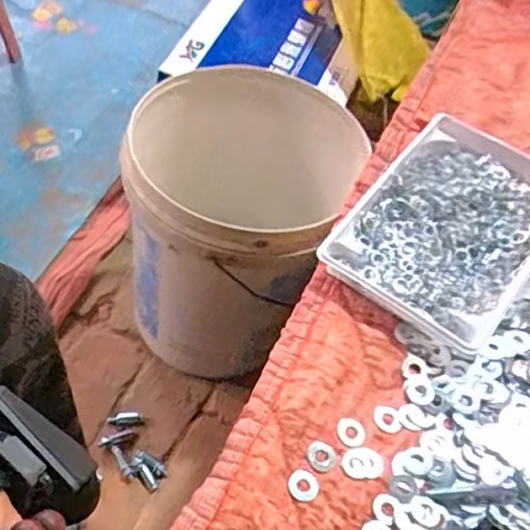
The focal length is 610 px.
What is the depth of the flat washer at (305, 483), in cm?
43.8
